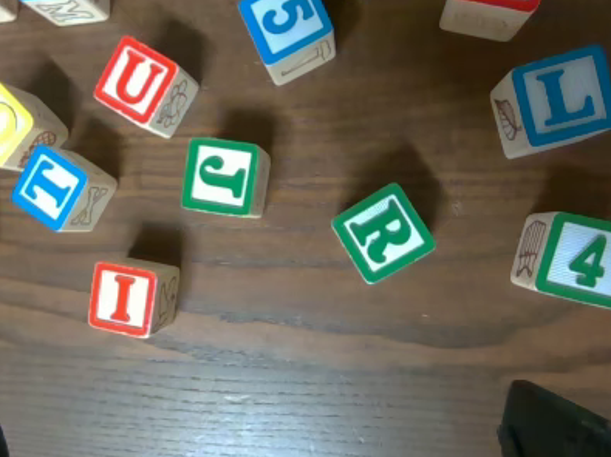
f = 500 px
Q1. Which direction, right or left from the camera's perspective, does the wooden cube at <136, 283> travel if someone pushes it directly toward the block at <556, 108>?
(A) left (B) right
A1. B

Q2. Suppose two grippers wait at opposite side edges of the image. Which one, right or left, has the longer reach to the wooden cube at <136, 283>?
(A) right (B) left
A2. A

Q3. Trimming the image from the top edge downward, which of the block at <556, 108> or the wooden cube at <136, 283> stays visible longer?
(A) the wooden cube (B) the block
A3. A

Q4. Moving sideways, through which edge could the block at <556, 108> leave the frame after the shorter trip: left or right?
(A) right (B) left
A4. A

